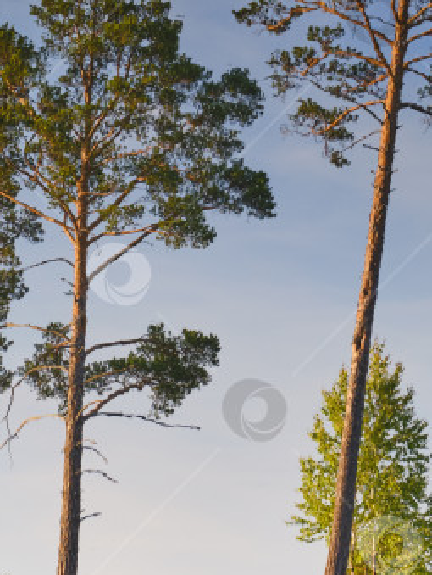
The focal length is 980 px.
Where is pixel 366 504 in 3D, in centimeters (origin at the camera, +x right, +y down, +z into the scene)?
(453, 645, 3056)

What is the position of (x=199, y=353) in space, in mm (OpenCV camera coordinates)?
(-361, 1373, 21176)

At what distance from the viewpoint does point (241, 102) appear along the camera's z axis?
2151 cm

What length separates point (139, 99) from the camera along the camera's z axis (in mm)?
20283

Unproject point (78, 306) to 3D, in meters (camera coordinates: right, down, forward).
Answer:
(-2.80, 0.36, 20.20)

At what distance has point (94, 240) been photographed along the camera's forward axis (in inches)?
814

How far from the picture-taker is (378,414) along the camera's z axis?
31.2 m

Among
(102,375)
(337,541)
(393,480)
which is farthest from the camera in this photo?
(393,480)

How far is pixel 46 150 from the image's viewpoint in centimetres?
2050

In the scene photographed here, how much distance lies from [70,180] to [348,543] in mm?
8890

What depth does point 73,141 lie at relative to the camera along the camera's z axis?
20.6 metres

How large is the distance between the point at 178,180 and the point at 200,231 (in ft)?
3.80

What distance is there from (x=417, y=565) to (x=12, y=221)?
15.7 metres

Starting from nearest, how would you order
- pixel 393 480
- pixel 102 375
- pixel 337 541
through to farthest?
pixel 337 541 → pixel 102 375 → pixel 393 480

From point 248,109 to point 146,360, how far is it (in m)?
5.89

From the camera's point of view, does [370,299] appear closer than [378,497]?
Yes

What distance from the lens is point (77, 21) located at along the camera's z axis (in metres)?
21.2

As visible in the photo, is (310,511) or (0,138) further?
(310,511)

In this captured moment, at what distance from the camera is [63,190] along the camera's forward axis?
20.5m

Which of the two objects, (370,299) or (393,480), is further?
(393,480)

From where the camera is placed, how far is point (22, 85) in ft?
69.4

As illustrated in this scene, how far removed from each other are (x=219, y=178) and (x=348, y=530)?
7622mm

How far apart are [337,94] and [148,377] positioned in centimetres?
705
